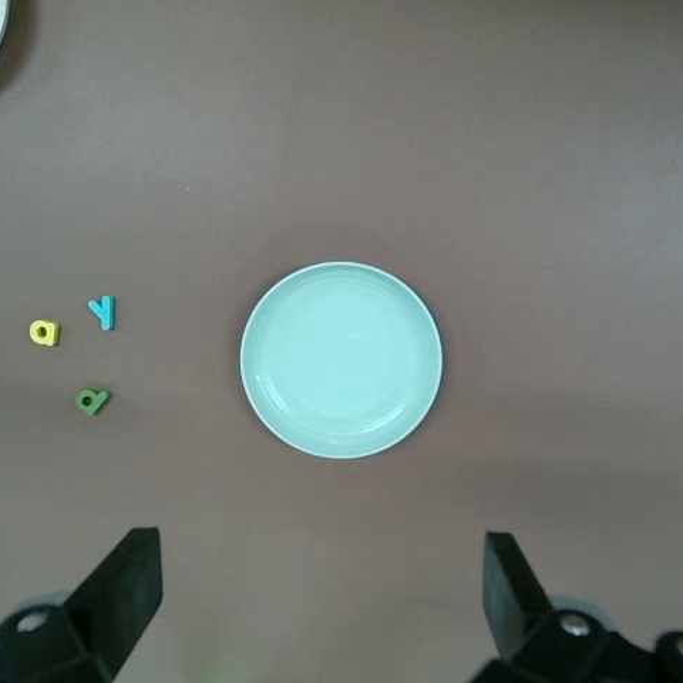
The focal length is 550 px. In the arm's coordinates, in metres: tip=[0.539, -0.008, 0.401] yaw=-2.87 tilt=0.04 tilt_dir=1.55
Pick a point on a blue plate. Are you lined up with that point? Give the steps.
Blue plate: pixel (342, 349)
Going straight down, the gripper lands at: (353, 340)
Offset right in the picture ≈ -0.012 m
Offset up in the picture ≈ -0.008 m
Picture right, in the arm's axes = (cos(yaw), sin(yaw)) = (cos(-2.87), sin(-2.87)) = (-0.963, -0.268)
Picture up, in the arm's axes = (-sin(yaw), cos(yaw)) = (0.268, -0.963)
Move = offset right · picture right + offset up · picture up = -0.012 · (-0.963, -0.268) + (-0.008) · (0.268, -0.963) = (0.009, 0.011) m
Goal = tip + move = (0.539, -0.008) + (0.009, 0.011) = (0.548, 0.003) m
Length of the move = √(0.009² + 0.011²) = 0.014 m
Lined up (within 0.02 m)? 0.014 < 0.02, so yes
